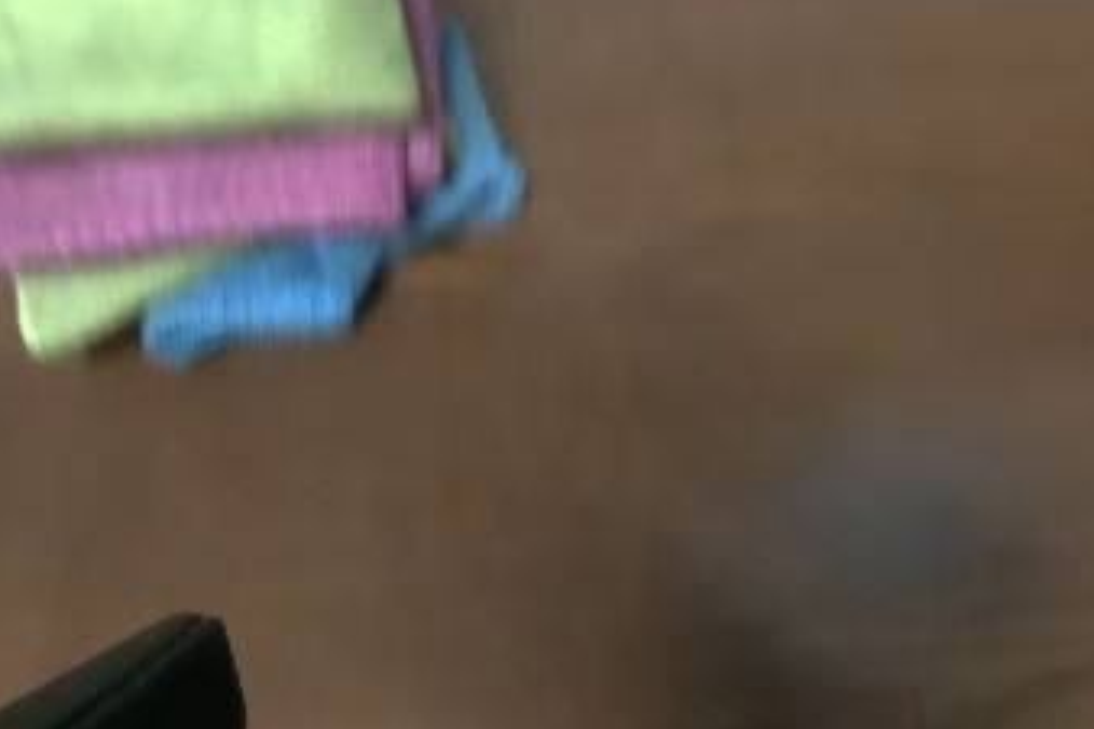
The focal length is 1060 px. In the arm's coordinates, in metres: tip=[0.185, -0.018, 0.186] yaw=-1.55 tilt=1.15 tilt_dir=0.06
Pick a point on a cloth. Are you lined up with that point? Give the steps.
Cloth: pixel (169, 14)
Where the gripper would land if it went straight down: below the image
Error right in the image: about -0.168 m
Error up in the image: about 0.231 m
Image right, in the arm's axes = (cos(yaw), sin(yaw)) = (cos(-1.55), sin(-1.55)) = (0.021, -1.000)
Image up, in the arm's axes = (-sin(yaw), cos(yaw)) = (1.000, 0.021)
Move = error right * image right + error up * image up = -0.168 * (0.021, -1.000) + 0.231 * (1.000, 0.021) = (0.227, 0.173) m
Target = tip + move = (0.185, -0.018) + (0.227, 0.173) = (0.412, 0.155) m
Length of the move = sqrt(0.227^2 + 0.173^2) = 0.285 m
Lined up (within 0.02 m)? 0.285 >= 0.02, so no
